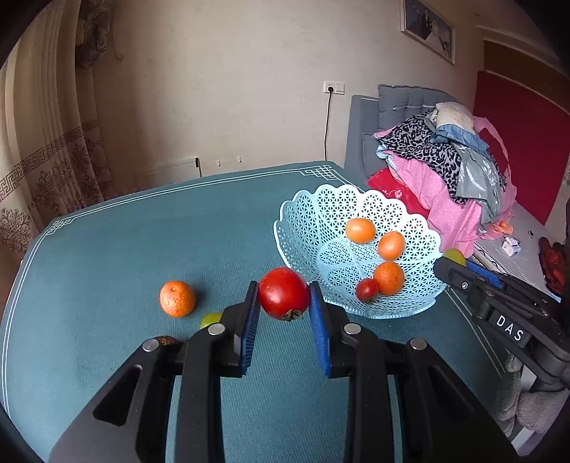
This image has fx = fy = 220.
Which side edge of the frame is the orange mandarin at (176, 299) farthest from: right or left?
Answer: right
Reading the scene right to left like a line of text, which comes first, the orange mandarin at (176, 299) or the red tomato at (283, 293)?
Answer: the red tomato
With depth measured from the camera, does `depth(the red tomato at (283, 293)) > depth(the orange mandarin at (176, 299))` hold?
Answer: no
